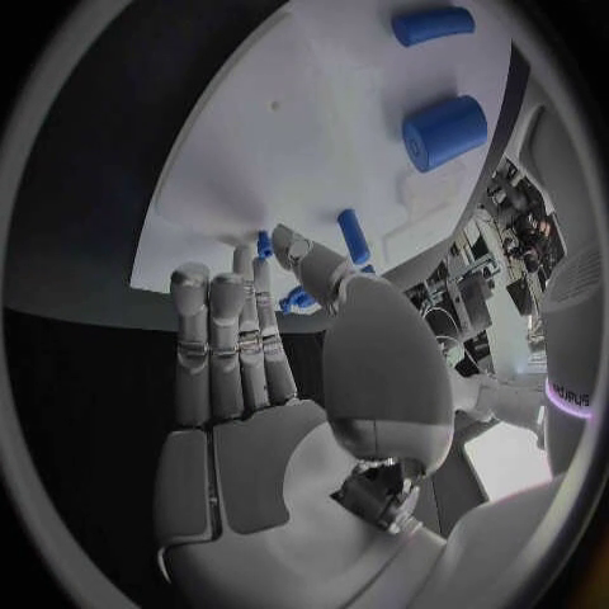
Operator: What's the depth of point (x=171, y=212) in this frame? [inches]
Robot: about 3.4 inches
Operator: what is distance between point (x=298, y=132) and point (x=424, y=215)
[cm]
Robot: about 19.5 centimetres
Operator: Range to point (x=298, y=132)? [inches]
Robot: about 3.0 inches
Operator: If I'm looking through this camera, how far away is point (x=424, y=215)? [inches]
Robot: about 7.0 inches
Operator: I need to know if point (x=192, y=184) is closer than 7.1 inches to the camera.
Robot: yes
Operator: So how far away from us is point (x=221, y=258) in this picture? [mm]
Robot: about 154 millimetres
